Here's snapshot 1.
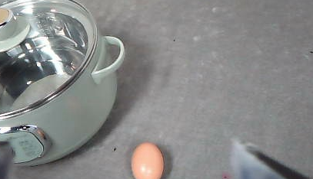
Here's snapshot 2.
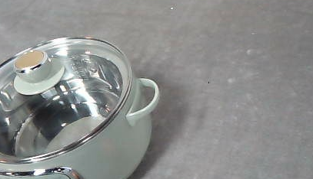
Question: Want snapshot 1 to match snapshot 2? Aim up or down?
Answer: up

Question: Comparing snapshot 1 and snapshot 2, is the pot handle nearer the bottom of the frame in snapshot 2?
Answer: yes

